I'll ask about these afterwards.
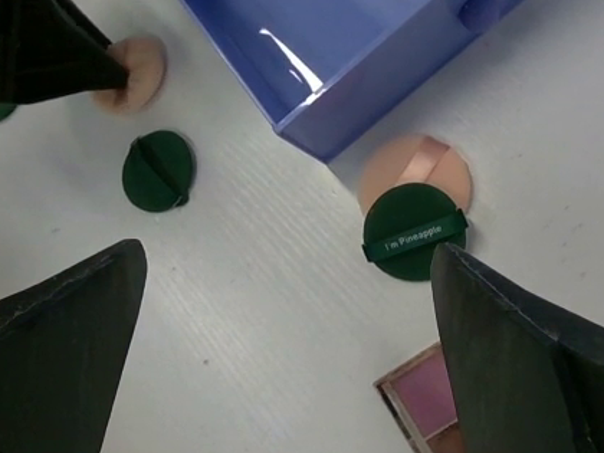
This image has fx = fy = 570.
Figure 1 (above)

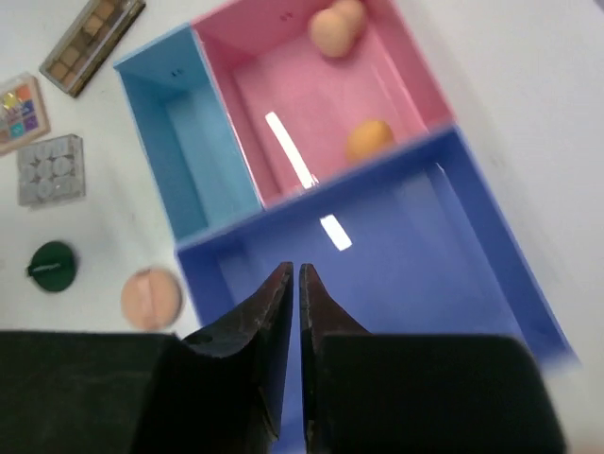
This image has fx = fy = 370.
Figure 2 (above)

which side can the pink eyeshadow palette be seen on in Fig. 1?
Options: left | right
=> right
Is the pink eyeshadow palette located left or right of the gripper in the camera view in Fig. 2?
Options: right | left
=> left
